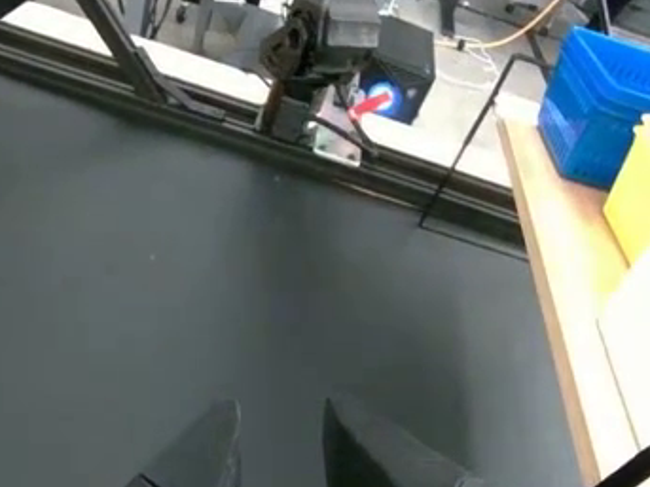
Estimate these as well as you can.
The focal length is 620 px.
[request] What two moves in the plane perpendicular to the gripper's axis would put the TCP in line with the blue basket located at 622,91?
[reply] 23.4 cm to the right; 6.0 cm up.
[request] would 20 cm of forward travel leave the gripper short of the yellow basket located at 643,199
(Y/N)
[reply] Y.
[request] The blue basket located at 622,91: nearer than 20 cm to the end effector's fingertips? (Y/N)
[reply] N.
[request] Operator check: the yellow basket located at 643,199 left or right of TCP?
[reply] Right.
